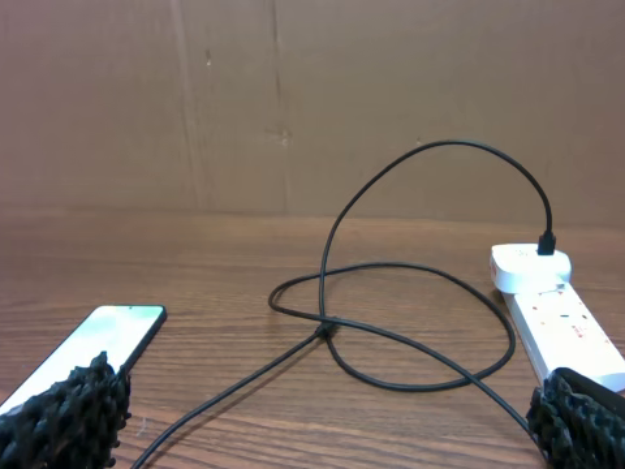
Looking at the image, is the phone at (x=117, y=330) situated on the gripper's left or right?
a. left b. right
a
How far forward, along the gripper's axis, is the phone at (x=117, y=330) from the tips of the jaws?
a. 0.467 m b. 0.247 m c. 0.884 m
b
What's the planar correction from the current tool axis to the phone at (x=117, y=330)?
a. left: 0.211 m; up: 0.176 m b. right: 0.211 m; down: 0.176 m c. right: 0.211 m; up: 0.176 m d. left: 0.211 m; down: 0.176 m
d
